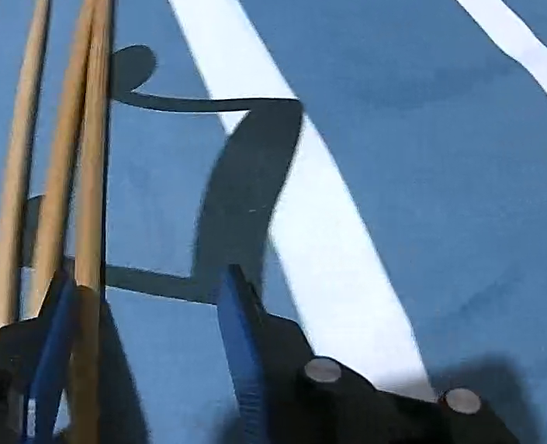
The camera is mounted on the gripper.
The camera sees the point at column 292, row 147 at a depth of 15.6 centimeters.
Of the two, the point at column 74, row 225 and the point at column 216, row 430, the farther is the point at column 74, row 225.
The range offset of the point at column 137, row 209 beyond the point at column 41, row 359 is 6.3 centimeters.
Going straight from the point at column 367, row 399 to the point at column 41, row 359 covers 6.0 centimeters.
